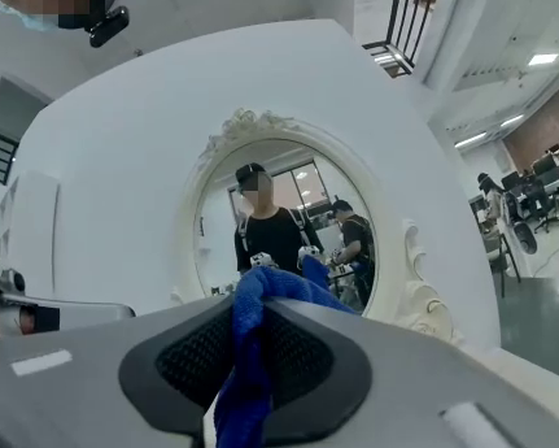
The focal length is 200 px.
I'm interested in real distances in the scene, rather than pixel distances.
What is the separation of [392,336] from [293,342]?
1.55 inches

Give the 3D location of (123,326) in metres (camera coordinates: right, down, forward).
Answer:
(-0.056, 0.041, 0.057)

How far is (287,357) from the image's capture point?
0.085 metres

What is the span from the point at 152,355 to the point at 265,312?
57 millimetres

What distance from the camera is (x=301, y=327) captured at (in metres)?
0.078

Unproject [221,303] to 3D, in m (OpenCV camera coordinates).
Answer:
(-0.028, 0.040, 0.094)

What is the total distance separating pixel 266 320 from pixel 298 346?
23 mm

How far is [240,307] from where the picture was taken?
9.4 centimetres

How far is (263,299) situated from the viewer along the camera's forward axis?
0.332 feet

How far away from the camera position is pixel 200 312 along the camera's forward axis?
0.082 meters

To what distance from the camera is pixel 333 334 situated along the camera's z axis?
7.1 centimetres

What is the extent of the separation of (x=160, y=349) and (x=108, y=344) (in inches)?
0.70

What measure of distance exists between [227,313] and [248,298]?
0.013 metres

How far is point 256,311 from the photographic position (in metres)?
0.095

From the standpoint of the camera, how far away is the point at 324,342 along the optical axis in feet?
0.220

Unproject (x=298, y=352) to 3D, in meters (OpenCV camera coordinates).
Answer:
(0.009, 0.055, 0.079)

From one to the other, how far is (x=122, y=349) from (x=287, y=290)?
81 mm

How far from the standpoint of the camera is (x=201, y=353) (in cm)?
7.3
